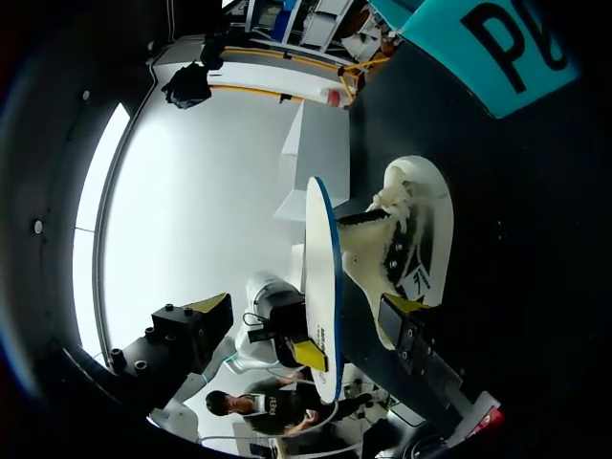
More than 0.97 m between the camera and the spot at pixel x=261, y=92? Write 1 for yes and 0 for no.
1
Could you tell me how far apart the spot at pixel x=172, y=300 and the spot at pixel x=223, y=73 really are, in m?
2.38 m.
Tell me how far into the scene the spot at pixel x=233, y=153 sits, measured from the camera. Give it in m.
1.62 m.
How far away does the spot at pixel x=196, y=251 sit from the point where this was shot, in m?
1.46 m.
